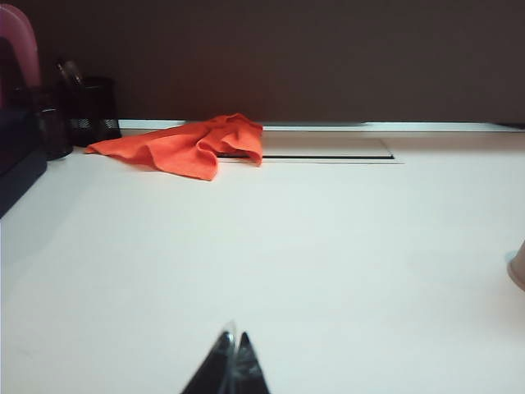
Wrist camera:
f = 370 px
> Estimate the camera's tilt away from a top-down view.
61°
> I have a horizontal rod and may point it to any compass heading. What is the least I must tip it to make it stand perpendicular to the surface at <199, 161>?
74°
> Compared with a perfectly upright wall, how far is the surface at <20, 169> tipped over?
2°
